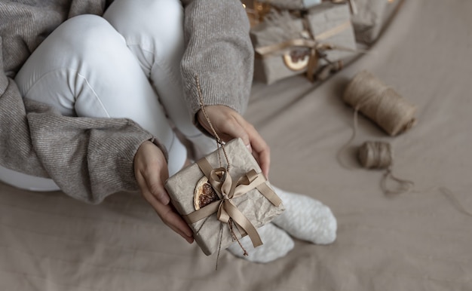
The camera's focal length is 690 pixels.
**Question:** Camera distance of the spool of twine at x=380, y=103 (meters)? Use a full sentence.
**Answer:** Looking through the camera, the spool of twine at x=380, y=103 is about 1.175 m away.

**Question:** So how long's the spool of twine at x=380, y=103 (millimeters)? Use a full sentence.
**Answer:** The longest visible dimension of the spool of twine at x=380, y=103 is 130 mm.

